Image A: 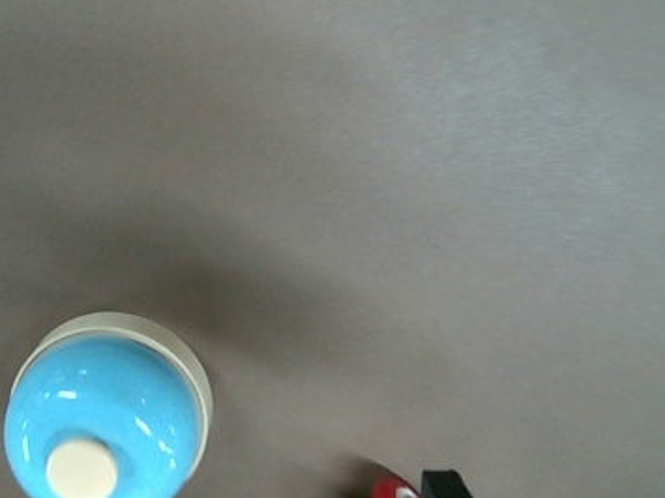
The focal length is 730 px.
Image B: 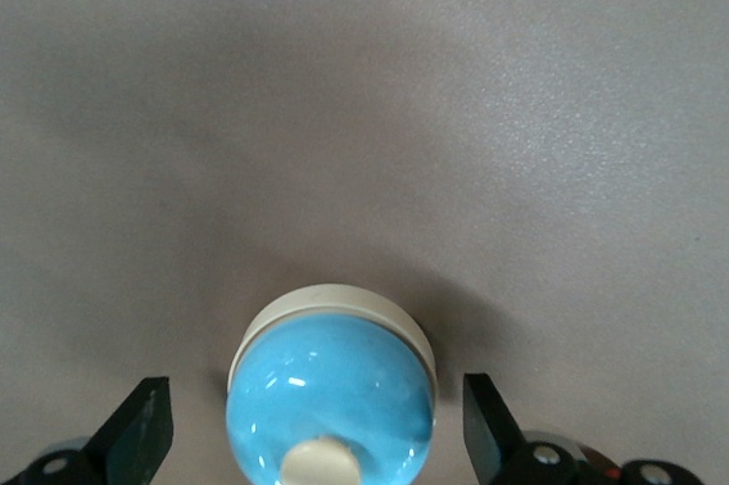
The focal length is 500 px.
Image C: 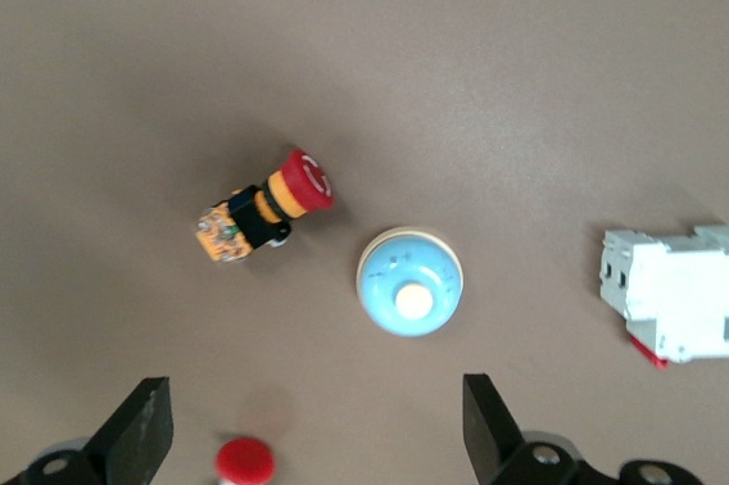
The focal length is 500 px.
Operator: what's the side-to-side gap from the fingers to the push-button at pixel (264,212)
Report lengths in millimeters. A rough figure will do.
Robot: left: 36
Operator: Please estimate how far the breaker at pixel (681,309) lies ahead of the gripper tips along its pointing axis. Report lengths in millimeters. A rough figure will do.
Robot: 103
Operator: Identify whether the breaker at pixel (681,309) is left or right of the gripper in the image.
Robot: right
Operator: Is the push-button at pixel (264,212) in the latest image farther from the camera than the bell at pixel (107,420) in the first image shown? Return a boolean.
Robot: True
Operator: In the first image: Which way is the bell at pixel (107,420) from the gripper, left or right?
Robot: left
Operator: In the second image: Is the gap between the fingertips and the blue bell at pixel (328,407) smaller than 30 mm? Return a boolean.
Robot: False
